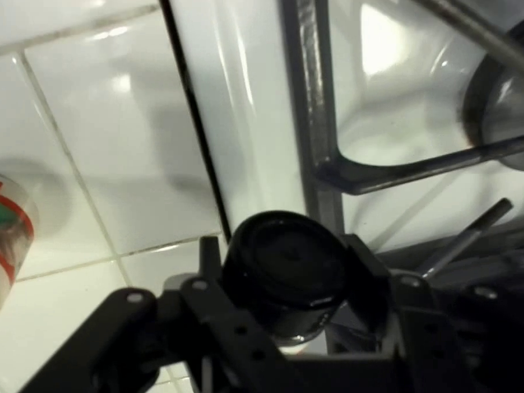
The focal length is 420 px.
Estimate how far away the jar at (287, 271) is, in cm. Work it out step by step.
True size ~ 4.5 cm
Edges: (240, 224), (332, 316)
Size in the image = sqrt((332 - 240)**2 + (316 - 224)**2) = 130 px
Depth = focal length * true size / size in the image = 420 * 4.5 / 130 = 14.5 cm
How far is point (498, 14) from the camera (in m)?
0.201
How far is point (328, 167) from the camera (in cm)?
20.8
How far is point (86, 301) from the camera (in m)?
0.242
